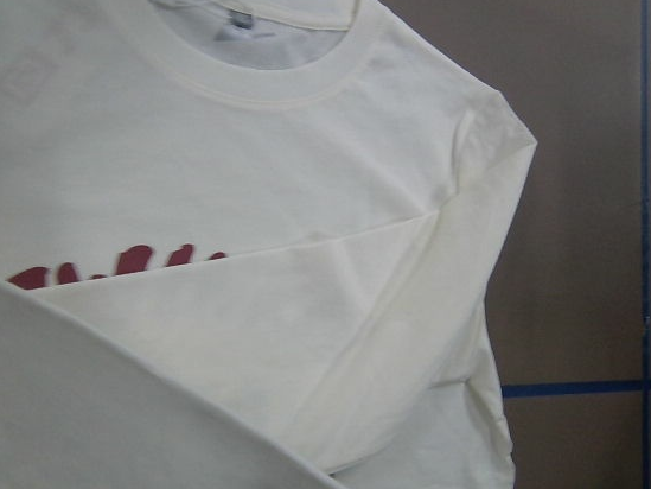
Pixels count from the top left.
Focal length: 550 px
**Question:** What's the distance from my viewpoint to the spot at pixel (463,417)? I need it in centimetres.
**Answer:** Around 39.5 cm.

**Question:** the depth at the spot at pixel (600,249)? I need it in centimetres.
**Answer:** Around 49.7 cm.

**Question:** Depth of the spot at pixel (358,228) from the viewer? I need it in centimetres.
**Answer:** Around 37.9 cm.

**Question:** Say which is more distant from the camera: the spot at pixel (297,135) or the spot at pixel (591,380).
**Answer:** The spot at pixel (591,380).

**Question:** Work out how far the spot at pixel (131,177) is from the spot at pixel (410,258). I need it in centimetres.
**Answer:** Around 19.5 cm.

